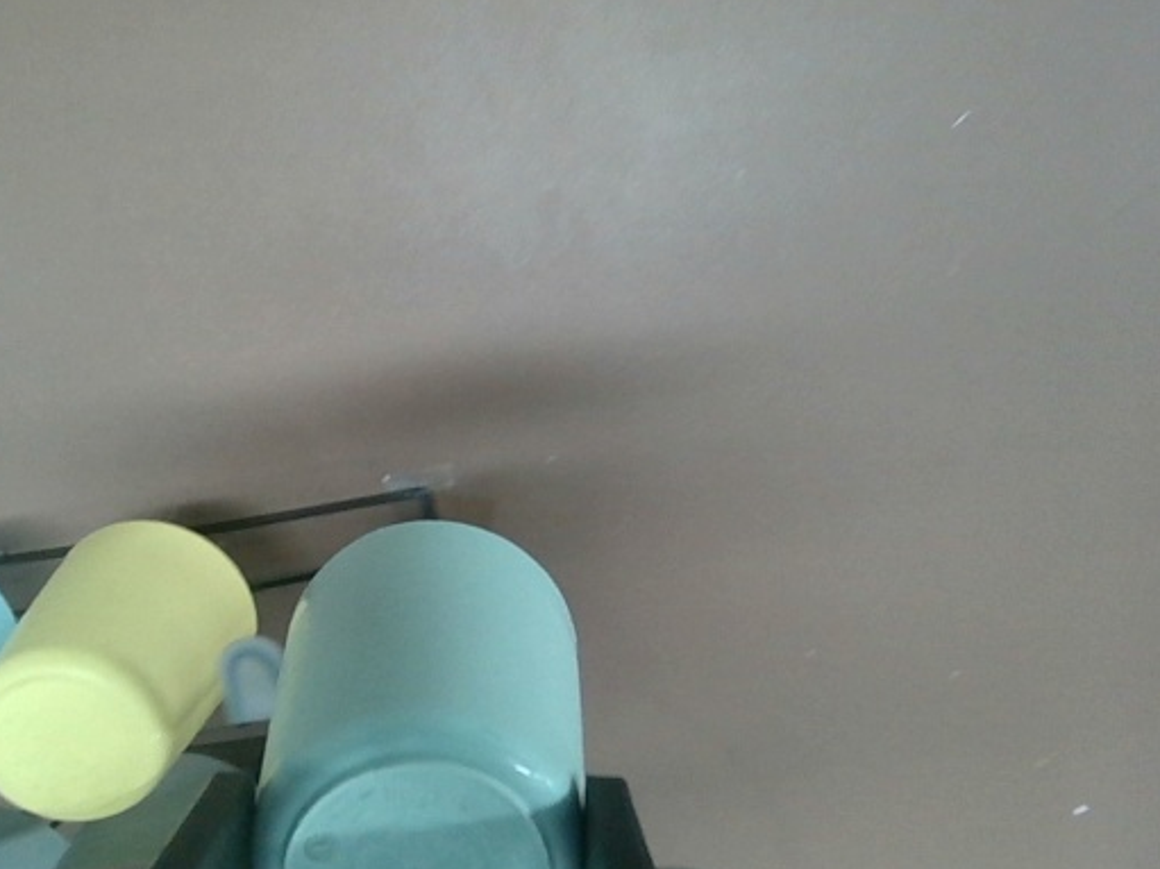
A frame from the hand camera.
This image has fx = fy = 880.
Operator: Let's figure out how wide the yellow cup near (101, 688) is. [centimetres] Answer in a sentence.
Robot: The yellow cup near (101, 688) is approximately 6.5 centimetres in width.
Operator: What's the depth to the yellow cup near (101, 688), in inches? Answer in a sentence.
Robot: Looking through the camera, the yellow cup near (101, 688) is about 10.1 inches away.
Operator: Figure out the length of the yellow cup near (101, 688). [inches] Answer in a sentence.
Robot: The span of the yellow cup near (101, 688) along its longest direction is 4.0 inches.
